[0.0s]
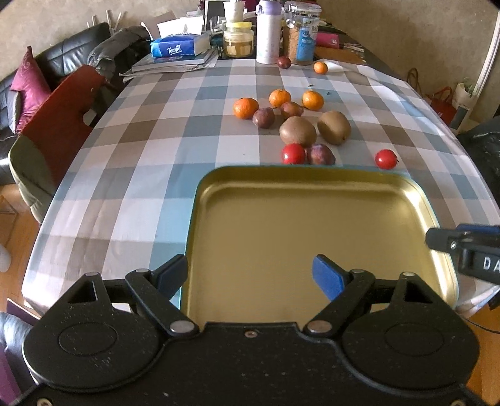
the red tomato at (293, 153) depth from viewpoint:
31 cm
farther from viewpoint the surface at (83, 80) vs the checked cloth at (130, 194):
the surface at (83, 80)
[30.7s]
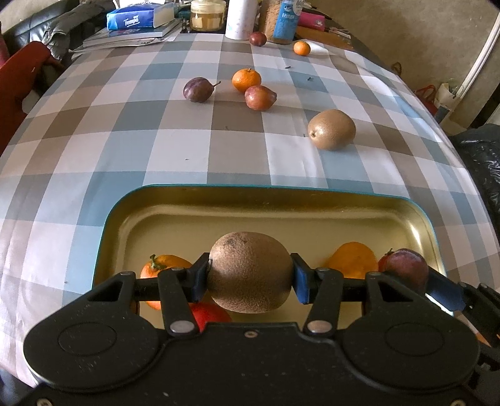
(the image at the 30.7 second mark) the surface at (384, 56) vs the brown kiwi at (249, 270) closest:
the brown kiwi at (249, 270)
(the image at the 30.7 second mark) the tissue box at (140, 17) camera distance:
38 cm
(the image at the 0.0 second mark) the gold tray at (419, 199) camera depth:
27 cm
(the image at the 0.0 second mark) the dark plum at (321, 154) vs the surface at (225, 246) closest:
the surface at (225, 246)
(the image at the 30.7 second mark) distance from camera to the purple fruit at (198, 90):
26 cm
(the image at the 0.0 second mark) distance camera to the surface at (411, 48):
125 cm
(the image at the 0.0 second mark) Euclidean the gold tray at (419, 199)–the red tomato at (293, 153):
20 cm
